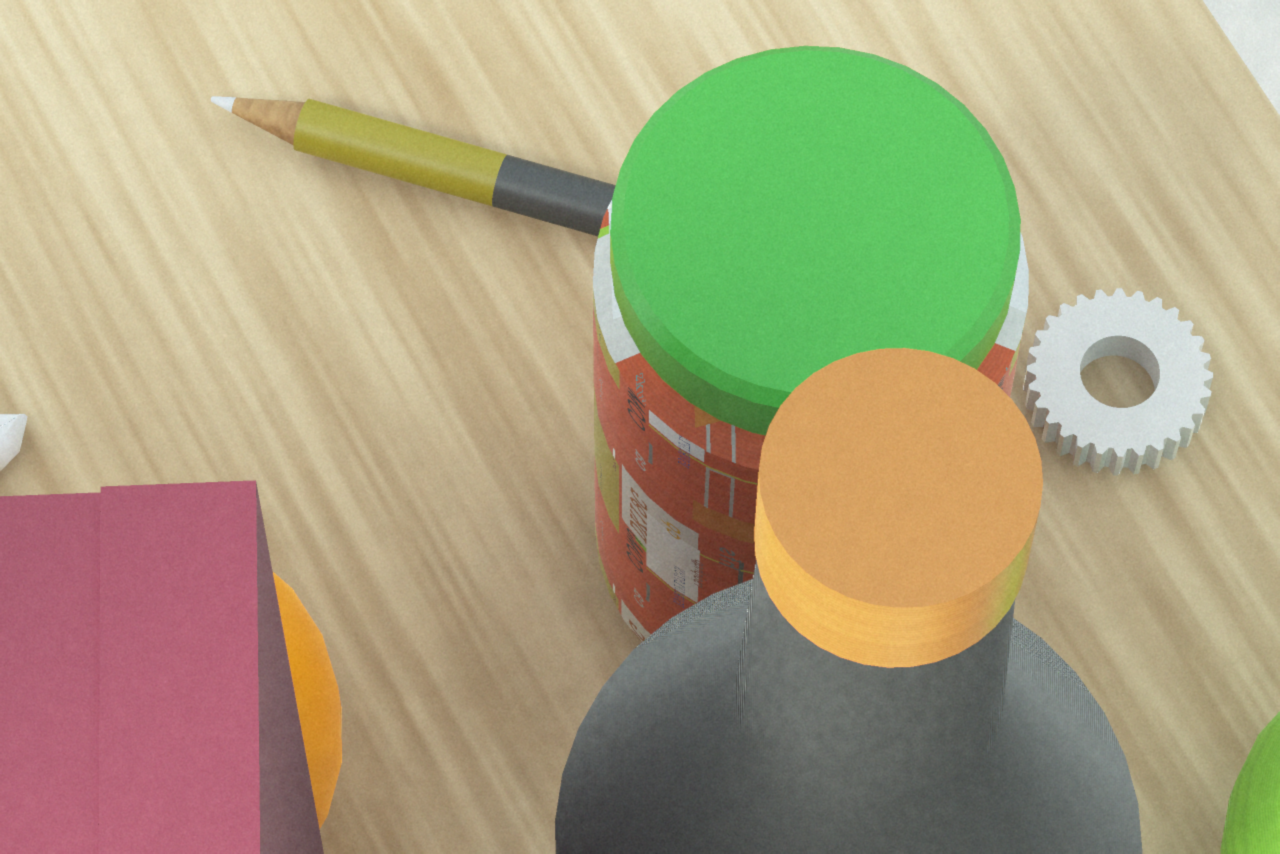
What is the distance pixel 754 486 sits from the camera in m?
0.687

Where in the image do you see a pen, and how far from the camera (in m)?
(431,161), 0.811 m

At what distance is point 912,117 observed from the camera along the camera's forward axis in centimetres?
68.4

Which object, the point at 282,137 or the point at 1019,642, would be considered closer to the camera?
the point at 1019,642

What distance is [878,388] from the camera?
471 millimetres

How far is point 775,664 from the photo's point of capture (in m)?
0.493

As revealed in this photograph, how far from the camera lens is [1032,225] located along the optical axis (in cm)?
81.7

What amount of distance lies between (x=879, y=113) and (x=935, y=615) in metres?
0.232

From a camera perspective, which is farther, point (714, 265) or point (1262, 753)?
point (1262, 753)

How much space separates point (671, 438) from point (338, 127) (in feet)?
0.496

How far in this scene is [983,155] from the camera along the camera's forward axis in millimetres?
681

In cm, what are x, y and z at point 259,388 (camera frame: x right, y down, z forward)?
(-6.9, -0.7, 80.2)

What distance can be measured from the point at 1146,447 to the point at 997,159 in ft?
0.401

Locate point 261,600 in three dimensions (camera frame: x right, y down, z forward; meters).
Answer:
(-0.043, 0.020, 0.506)

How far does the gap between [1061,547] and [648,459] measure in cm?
11.6

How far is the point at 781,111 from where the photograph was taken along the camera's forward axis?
684mm

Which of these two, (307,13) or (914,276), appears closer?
(914,276)

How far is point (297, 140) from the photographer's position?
815mm
